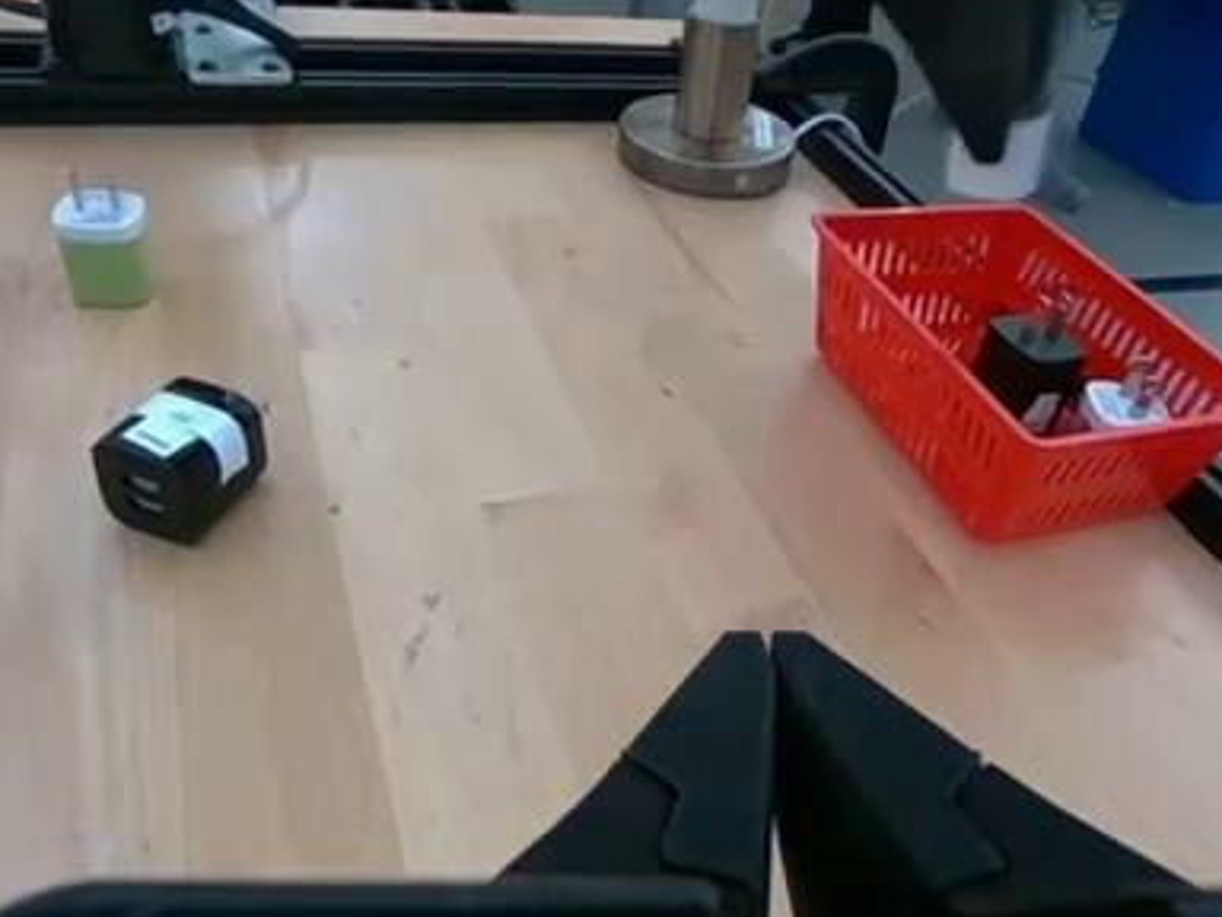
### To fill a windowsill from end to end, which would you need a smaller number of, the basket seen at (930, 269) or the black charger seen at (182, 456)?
the basket

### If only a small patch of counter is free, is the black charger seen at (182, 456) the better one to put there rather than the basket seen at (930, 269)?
yes

